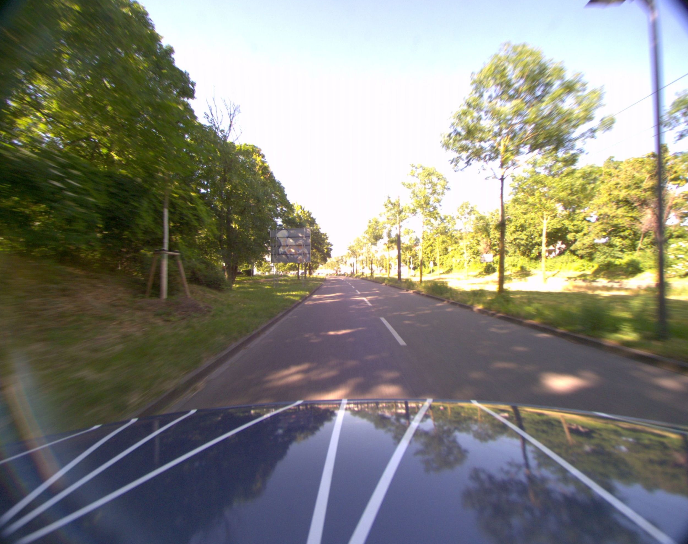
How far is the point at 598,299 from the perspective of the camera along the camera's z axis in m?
10.3

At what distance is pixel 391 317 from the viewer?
8.63 m

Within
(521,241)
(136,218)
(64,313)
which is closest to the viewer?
(64,313)

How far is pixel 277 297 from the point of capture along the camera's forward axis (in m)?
13.5

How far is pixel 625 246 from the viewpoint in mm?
26247

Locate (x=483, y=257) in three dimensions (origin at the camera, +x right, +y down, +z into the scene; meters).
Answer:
(23.64, -2.50, 42.35)

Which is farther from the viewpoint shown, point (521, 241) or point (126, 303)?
point (521, 241)

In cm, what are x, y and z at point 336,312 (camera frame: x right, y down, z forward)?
(-29, 164, 1010)

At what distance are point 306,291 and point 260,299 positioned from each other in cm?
525

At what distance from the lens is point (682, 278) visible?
18.0 metres

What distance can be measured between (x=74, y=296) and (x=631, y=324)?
11346 mm

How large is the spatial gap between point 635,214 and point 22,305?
117ft

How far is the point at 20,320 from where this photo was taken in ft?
12.2

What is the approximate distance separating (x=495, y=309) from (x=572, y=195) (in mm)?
17683

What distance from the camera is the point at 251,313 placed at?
819 centimetres

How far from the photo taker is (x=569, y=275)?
89.1 feet

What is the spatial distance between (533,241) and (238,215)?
34.6 m

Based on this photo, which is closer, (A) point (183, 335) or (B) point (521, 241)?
(A) point (183, 335)

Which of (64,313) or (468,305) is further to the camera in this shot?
(468,305)

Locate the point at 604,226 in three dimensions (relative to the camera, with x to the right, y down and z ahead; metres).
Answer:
(25.66, -4.40, 24.60)

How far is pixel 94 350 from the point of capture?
394 centimetres

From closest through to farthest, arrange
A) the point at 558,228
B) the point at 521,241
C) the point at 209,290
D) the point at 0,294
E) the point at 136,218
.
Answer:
the point at 0,294 → the point at 136,218 → the point at 209,290 → the point at 558,228 → the point at 521,241

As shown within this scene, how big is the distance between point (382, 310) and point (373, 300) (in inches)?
134
